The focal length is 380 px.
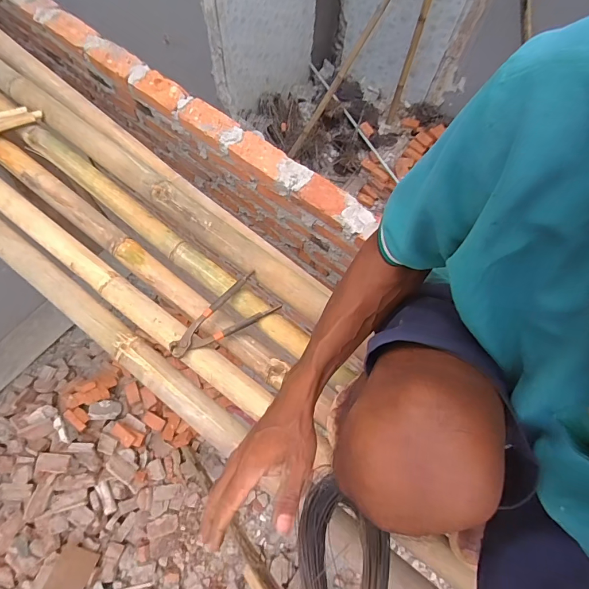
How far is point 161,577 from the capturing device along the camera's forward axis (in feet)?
7.089

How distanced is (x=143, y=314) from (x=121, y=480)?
2.025 metres

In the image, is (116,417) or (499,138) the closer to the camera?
(499,138)

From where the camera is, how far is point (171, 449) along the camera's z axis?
2.424 metres

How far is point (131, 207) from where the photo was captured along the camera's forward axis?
2.653 feet

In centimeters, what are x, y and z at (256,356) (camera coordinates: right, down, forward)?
(-7.1, 11.8, 71.6)

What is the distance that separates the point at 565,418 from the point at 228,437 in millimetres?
508

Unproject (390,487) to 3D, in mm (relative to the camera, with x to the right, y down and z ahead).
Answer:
(58, 115, 227)

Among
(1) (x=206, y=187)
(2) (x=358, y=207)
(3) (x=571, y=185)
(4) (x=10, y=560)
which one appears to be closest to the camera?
(3) (x=571, y=185)

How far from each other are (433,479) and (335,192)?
2.508 feet

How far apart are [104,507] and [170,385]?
2064 mm

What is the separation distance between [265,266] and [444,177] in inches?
20.32

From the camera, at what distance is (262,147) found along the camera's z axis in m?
0.942

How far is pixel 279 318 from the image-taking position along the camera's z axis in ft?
2.394

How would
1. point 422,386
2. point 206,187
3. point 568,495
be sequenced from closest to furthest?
1. point 422,386
2. point 568,495
3. point 206,187

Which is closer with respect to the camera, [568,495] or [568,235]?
[568,235]

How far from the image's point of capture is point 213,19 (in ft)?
7.753

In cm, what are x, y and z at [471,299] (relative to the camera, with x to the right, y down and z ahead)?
(13.2, 0.4, 28.2)

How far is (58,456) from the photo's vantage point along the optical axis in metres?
2.187

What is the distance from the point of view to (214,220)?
2.583 ft

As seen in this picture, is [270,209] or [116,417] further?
[116,417]

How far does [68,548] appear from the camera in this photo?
6.898ft

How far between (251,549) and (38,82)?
176.4 centimetres
